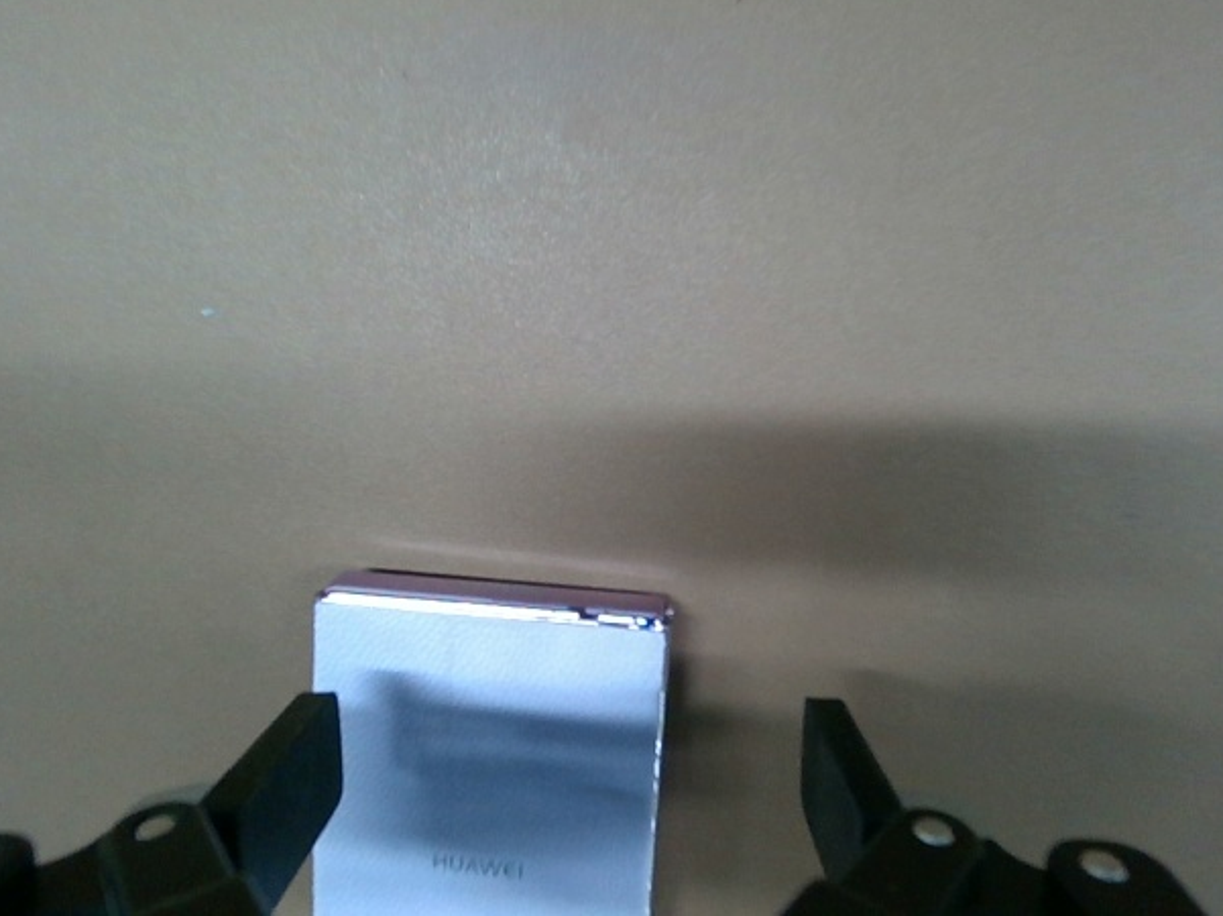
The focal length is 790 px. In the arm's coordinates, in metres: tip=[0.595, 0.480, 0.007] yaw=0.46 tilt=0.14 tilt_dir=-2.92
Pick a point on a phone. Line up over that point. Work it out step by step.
Phone: pixel (495, 743)
Where the gripper would land: (580, 717)
Gap right in the image ~ -0.017 m
Gap up in the image ~ -0.004 m
Image right, in the arm's axes = (cos(yaw), sin(yaw)) = (cos(0.46), sin(0.46)) = (0.896, 0.444)
Image up, in the arm's axes = (-sin(yaw), cos(yaw)) = (-0.444, 0.896)
Move = gap right * image right + gap up * image up = -0.017 * (0.896, 0.444) + (-0.004) * (-0.444, 0.896) = (-0.013, -0.011) m
Target = tip + move = (0.595, 0.480) + (-0.013, -0.011) = (0.582, 0.469) m
Length of the move = sqrt((-0.013)**2 + (-0.011)**2) = 0.017 m
Lined up before the move (within 0.02 m)? 0.017 < 0.02, so yes
